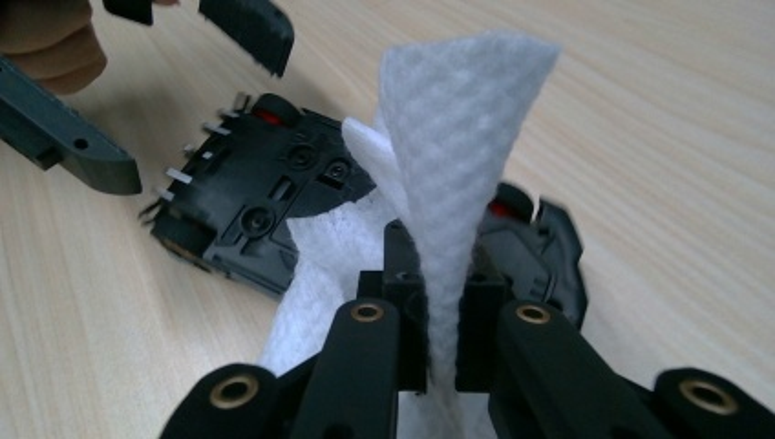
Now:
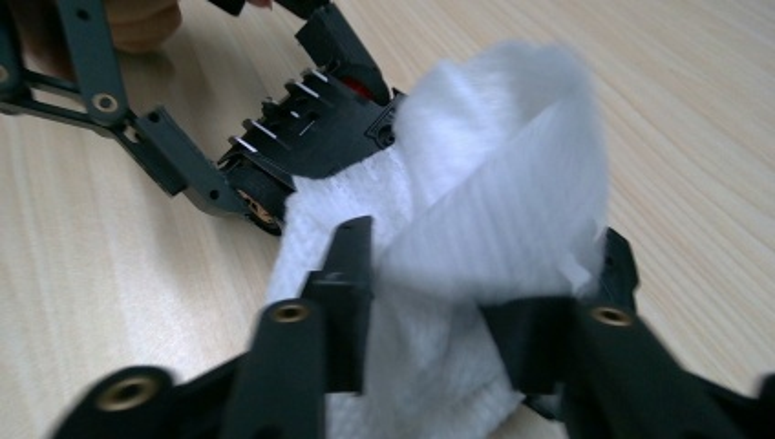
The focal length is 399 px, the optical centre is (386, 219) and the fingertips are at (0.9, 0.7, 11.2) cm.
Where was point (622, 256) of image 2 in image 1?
[560, 227]
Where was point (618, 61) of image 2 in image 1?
[569, 25]
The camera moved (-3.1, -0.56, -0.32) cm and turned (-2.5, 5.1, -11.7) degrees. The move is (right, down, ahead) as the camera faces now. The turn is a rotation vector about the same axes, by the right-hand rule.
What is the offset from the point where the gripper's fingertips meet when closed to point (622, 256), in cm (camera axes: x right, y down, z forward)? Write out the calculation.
In image 1: (560, 227)
Lens distortion: small
With the camera's turn undone = (560, 227) rotated by (2.5, -5.1, 11.7) degrees = (516, 240)
Parallax in x = 516 - 622 = -106 px
Pixels from centre = 516 - 386 = 130 px
Depth = (focal length · move right - pixels from centre · move ahead) / parallax = (399 · (-3.1) - 130 · (-0.32)) / (-106) = (-1236.9 - (-41.6)) / (-106) = -1195.3 / (-106) = 11.3 cm
Right of the camera = (x - centre x) · depth / focal length = (622 - 386) · 11.3 / 399 = 6.7 cm
Down from the camera = (y - centre y) · depth / focal length = (256 - 219) · 11.3 / 399 = 1.0 cm
From the fingertips = (right, down, depth) - fingertips = (6.7, 1.0, 11.3) - (0.9, 0.7, 11.2) = (5.8, 0.3, 0.1) cm
Between the fingers? no
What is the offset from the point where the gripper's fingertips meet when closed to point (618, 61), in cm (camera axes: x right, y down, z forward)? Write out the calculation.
In image 1: (569, 25)
Lens distortion: small
With the camera's turn undone = (569, 25) rotated by (2.5, -5.1, 11.7) degrees = (567, 49)
Parallax in x = 567 - 618 = -51 px
Pixels from centre = 567 - 386 = 181 px
Depth = (focal length · move right - pixels from centre · move ahead) / parallax = (399 · (-3.1) - 181 · (-0.32)) / (-51) = (-1236.9 - (-57.92)) / (-51) = -1178.98 / (-51) = 23.1 cm
Right of the camera ≈ 13.6 cm
Down from the camera ≈ -9.2 cm
From the fingertips = (right, down, depth) - fingertips = (13.6, -9.2, 23.1) - (0.9, 0.7, 11.2) = (12.7, -9.9, 11.9) cm
Between the fingers? no
